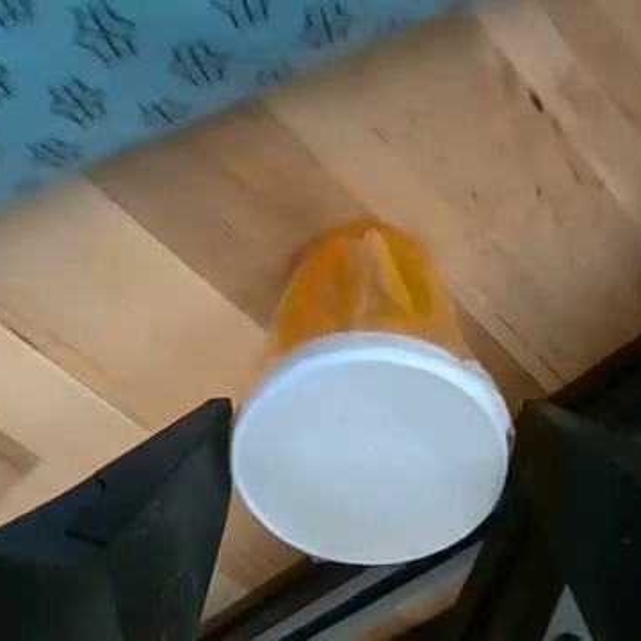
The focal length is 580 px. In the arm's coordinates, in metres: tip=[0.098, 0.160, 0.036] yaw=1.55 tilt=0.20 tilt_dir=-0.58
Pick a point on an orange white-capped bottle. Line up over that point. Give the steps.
Orange white-capped bottle: at (369, 428)
Spot straight below the gripper: (387, 423)
Offset right in the image ≈ -0.003 m
Offset up in the image ≈ 0.010 m
Image right, in the arm's axes = (cos(yaw), sin(yaw)) = (cos(1.55), sin(1.55)) = (0.021, 1.000)
Image up, in the arm's axes = (-sin(yaw), cos(yaw)) = (-1.000, 0.021)
Move = offset right * image right + offset up * image up = -0.003 * (0.021, 1.000) + 0.010 * (-1.000, 0.021) = (-0.010, -0.003) m
Goal = tip + move = (0.098, 0.160) + (-0.010, -0.003) = (0.088, 0.157) m
Length of the move = sqrt((-0.010)^2 + (-0.003)^2) = 0.010 m
Already lined up (within 0.02 m)? 0.010 < 0.02, so yes
